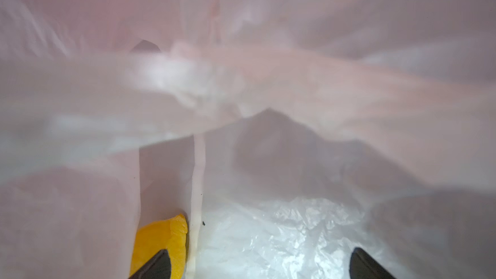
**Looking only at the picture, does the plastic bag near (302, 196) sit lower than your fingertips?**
no

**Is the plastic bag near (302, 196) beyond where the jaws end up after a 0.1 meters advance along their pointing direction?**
no

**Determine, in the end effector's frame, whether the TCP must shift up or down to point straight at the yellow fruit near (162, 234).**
down

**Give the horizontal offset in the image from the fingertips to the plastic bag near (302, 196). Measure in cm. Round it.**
3 centimeters to the right

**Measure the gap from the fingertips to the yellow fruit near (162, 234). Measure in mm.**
~119 millimeters

